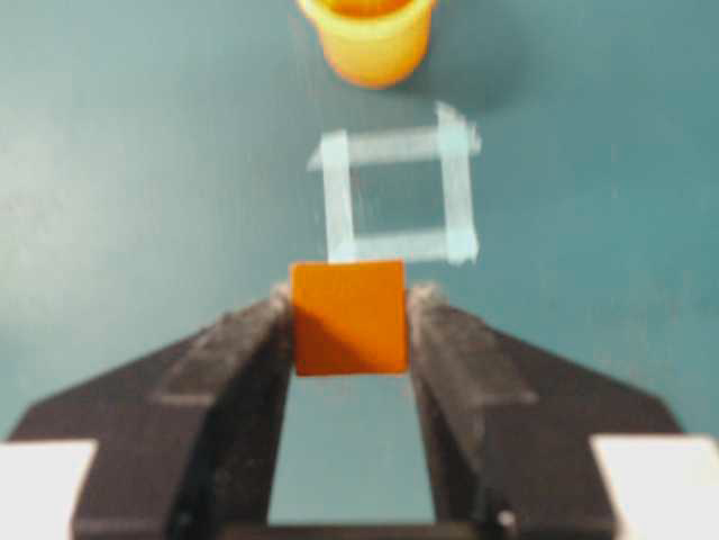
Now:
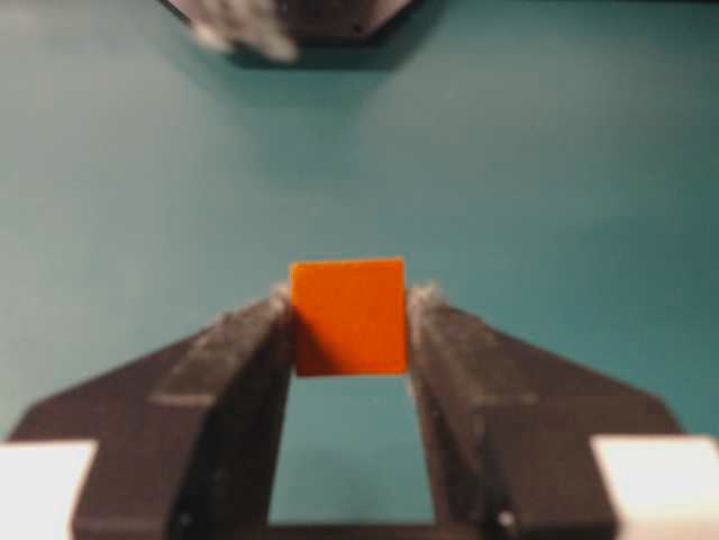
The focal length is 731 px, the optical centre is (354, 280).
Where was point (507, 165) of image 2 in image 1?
out of view
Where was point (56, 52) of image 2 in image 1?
out of view
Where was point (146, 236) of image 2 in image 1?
out of view
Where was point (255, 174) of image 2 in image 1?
out of view
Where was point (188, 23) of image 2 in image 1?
out of view
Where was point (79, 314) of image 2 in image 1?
out of view
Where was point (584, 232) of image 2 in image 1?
out of view
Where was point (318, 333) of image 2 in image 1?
moved
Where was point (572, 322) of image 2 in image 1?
out of view
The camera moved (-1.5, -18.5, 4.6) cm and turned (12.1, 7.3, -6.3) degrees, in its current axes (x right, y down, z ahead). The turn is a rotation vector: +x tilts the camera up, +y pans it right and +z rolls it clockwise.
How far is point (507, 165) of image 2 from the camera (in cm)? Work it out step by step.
Same point in image 1: out of view, so can't triangulate
Depth by eye ~ 39.4 cm
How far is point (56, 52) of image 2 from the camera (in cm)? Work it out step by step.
Same point in image 1: out of view, so can't triangulate
Depth by eye ~ 39.2 cm
